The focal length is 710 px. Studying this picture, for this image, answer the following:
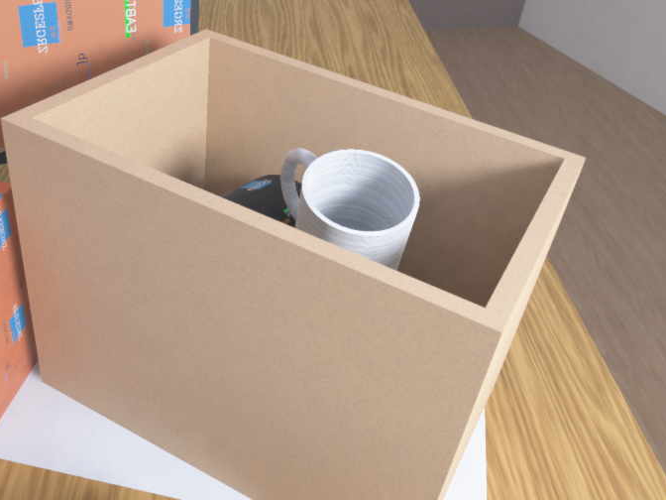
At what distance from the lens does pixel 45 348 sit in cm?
50.9

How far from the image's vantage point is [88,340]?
18.78 inches

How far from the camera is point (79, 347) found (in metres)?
0.486

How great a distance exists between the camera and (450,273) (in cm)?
54.7

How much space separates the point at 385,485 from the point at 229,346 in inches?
4.71

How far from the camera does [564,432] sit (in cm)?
56.8

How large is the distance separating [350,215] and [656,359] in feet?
5.798

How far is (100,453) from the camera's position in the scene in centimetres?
49.3

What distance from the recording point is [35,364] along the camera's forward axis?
21.50 inches

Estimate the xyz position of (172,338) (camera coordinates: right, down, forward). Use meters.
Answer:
(-0.097, 0.054, 0.432)

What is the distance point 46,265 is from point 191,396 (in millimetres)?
126

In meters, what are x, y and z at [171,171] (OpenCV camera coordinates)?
(-0.128, -0.063, 0.565)

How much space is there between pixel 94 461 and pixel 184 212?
21.8cm

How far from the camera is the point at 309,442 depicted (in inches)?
16.57

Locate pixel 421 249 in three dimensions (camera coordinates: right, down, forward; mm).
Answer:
(68, 0, 549)

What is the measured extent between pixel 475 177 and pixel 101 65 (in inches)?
12.74

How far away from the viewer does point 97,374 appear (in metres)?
0.493
